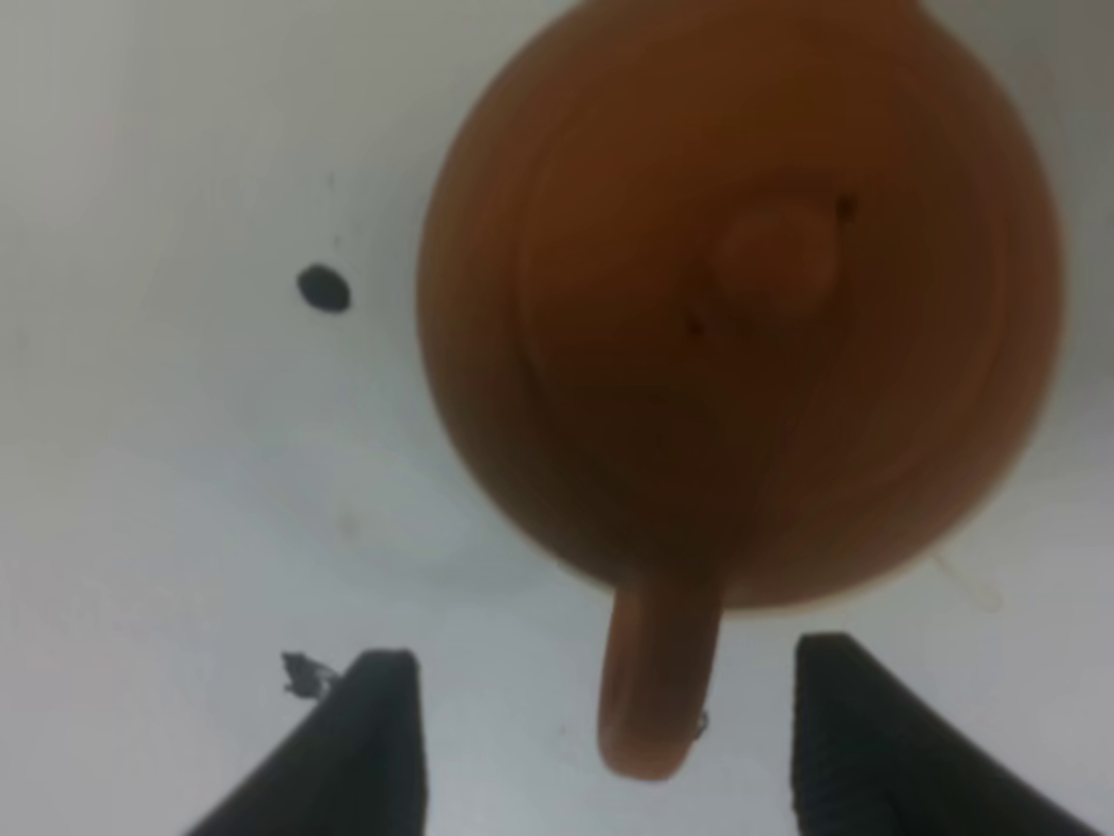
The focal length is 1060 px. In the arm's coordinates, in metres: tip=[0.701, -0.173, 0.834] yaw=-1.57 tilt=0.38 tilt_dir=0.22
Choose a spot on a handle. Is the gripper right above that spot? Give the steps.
Handle: pixel (655, 721)
Where the gripper would land: (594, 564)
Gap right in the picture: about 0.010 m
Gap up in the picture: about -0.015 m
Picture right, in the arm's axes = (cos(yaw), sin(yaw)) = (cos(-1.57), sin(-1.57)) = (0.001, -1.000)
Picture up, in the arm's axes = (-sin(yaw), cos(yaw)) = (1.000, 0.001)
Move = gap right * picture right + gap up * picture up = 0.010 * (0.001, -1.000) + (-0.015) * (1.000, 0.001) = (-0.015, -0.010) m
New position = tip + move = (0.701, -0.173) + (-0.015, -0.010) = (0.686, -0.183) m
Distance to move = sqrt((-0.015)^2 + (-0.010)^2) = 0.018 m
Lined up (within 0.02 m)? 0.018 < 0.02, so yes
